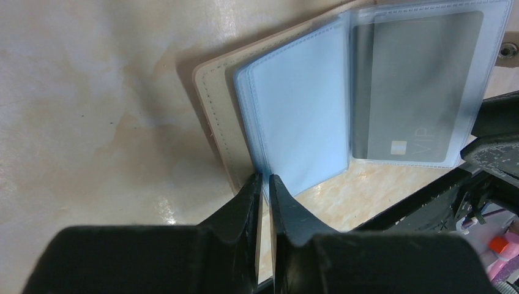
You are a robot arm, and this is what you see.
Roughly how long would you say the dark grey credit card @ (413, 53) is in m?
0.078

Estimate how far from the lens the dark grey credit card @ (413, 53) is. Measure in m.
0.127

